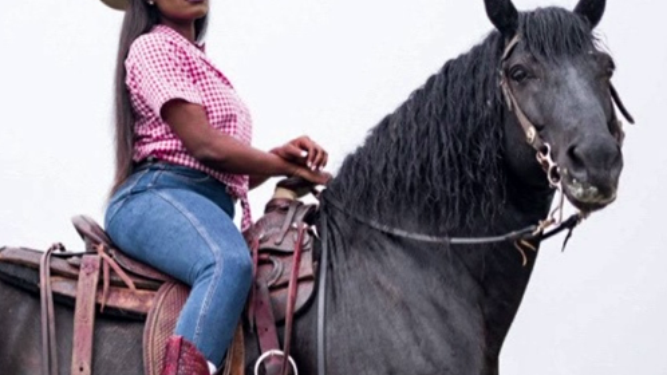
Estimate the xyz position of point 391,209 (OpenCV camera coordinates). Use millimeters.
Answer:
(194, 75, 5359)

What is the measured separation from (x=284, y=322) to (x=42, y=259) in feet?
2.74

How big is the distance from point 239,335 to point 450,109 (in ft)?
3.37

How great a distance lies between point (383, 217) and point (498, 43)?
684 millimetres

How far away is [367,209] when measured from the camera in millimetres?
5391

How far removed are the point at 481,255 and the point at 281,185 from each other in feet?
2.43

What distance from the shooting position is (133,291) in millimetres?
5187

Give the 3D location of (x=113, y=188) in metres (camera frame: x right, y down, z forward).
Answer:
(-0.76, 0.00, 5.45)

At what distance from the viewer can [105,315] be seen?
17.0 ft

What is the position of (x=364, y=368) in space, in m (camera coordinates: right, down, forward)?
(0.10, 0.57, 5.03)

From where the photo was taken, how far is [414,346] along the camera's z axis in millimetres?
5059

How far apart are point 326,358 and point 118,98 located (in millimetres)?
1188

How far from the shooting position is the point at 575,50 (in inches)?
200

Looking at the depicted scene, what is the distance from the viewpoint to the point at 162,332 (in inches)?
199

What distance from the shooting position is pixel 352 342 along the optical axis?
16.7 feet

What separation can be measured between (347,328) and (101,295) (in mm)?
815

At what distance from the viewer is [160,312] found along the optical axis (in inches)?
201

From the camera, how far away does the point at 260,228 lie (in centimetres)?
543
